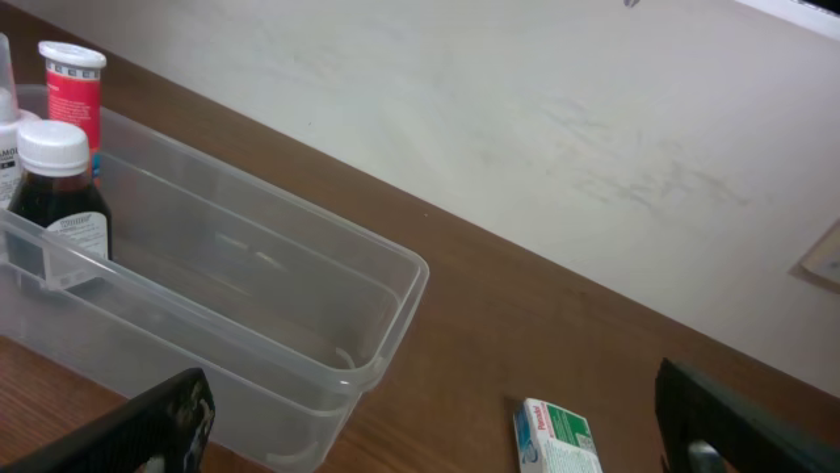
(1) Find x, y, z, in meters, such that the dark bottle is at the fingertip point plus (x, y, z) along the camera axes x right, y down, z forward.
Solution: (-0.212, -0.056, 0.154)
